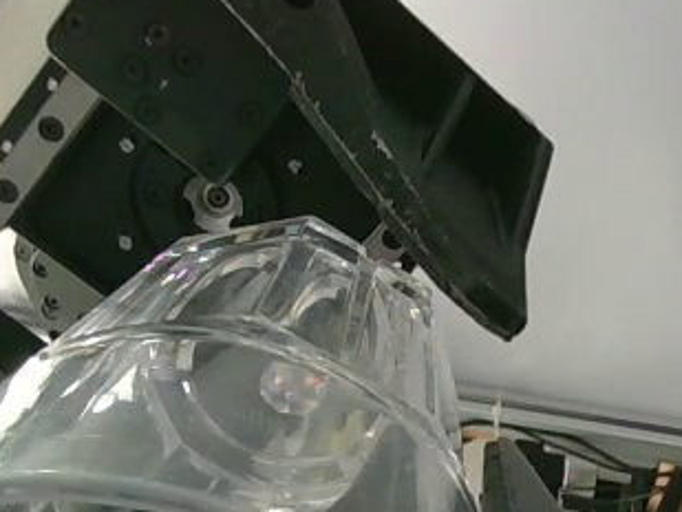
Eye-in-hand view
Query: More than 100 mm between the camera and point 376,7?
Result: Yes
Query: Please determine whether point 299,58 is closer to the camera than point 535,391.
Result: Yes
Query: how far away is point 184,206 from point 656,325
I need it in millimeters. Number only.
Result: 514
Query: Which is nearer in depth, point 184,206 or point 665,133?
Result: point 184,206
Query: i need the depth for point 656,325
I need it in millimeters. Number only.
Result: 653
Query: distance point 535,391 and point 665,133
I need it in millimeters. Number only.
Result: 287
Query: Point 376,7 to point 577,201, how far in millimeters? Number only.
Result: 441
